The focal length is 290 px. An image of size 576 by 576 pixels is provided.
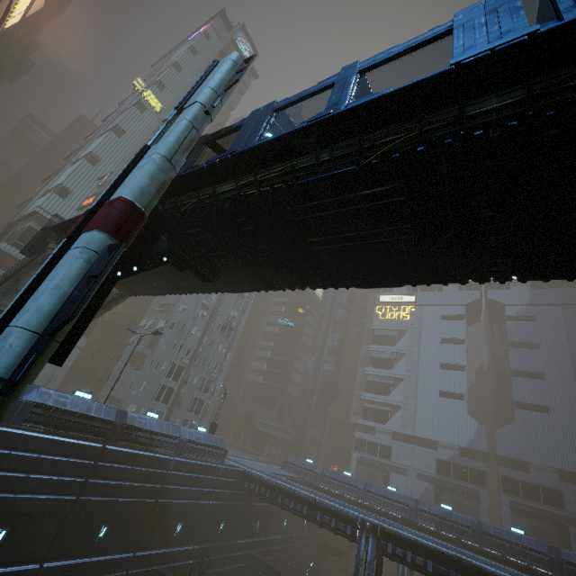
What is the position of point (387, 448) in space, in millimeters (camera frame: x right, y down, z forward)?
(20514, 33138, 59406)

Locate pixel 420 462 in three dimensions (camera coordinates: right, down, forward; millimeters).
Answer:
(25524, 33485, 55375)

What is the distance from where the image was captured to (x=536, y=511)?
4512 cm

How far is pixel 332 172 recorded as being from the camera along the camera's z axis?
6.09m

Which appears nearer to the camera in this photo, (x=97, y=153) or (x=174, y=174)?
(x=174, y=174)

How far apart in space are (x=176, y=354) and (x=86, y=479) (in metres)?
21.8

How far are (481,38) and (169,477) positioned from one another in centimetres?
2889

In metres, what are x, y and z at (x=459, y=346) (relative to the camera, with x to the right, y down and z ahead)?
(37.58, 12.92, 63.12)

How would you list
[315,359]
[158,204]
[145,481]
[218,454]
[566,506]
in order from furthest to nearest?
[315,359] → [566,506] → [218,454] → [145,481] → [158,204]

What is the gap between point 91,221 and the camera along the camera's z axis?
7.21m

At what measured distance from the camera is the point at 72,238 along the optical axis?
7.04 metres

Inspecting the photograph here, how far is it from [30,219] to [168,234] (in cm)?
3649

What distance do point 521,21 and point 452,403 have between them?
6665 centimetres

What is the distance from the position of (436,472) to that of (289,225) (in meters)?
64.3

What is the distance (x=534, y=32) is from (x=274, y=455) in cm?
6654

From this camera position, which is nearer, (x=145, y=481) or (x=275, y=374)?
(x=145, y=481)

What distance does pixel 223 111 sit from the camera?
185 feet

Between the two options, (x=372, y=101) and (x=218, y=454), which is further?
(x=218, y=454)

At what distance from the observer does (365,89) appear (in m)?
8.51

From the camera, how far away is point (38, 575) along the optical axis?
15.8 m

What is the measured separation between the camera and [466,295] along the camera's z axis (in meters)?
68.4

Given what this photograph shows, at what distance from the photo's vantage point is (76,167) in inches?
1380

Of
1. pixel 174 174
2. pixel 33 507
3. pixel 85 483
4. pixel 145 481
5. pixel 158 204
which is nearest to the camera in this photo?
pixel 174 174
